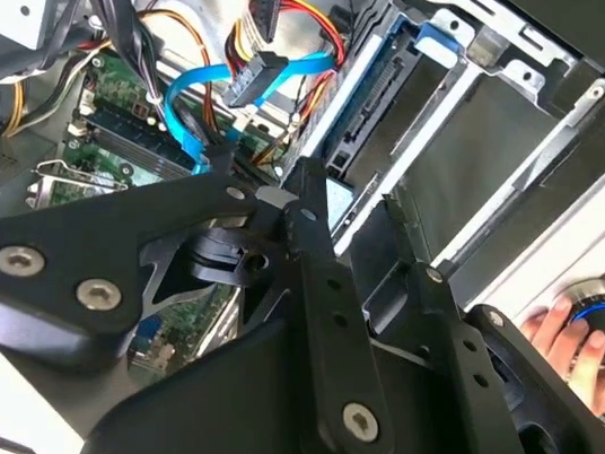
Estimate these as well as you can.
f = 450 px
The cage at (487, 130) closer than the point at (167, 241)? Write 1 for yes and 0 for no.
0
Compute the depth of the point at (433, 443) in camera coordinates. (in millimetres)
about 73 millimetres
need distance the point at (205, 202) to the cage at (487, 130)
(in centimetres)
about 21.8 centimetres
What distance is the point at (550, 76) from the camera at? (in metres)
about 0.167 metres
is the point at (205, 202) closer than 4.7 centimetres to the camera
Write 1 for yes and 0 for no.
0
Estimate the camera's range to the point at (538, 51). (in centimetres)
about 15.7 centimetres
